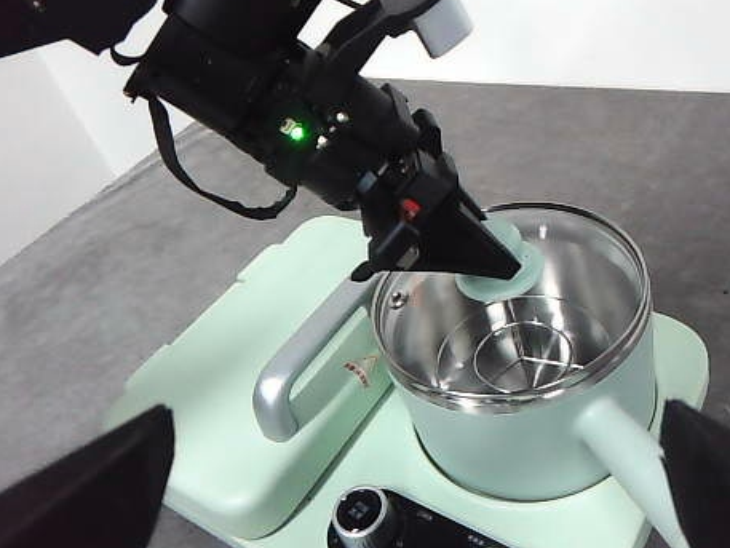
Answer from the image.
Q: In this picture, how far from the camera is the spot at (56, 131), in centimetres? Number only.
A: 153.4
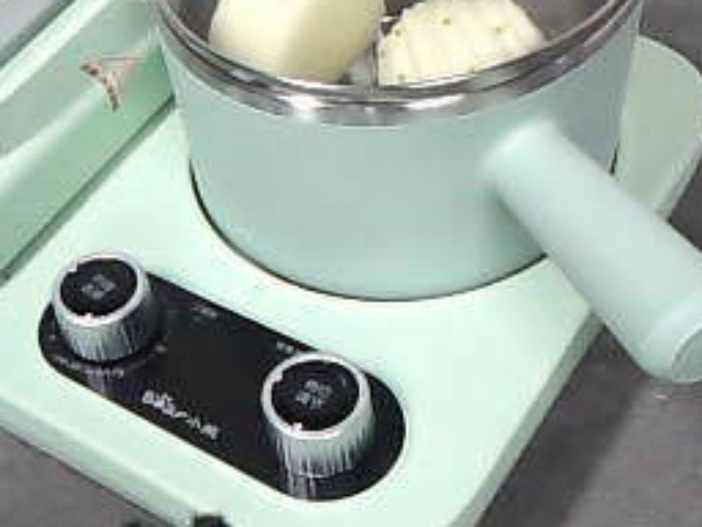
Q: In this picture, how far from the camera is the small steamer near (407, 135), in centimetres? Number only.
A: 36.3
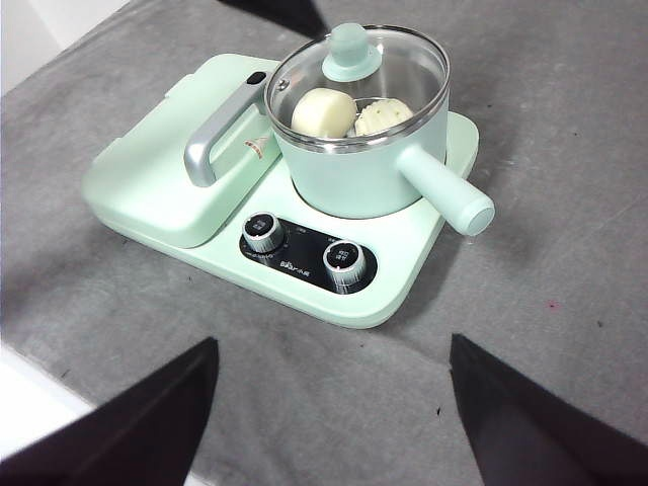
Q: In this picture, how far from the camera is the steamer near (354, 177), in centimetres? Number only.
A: 36.9
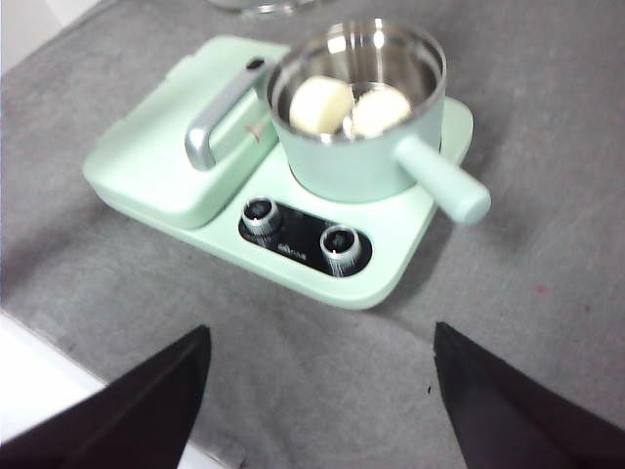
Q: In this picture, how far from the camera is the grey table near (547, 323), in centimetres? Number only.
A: 36.9
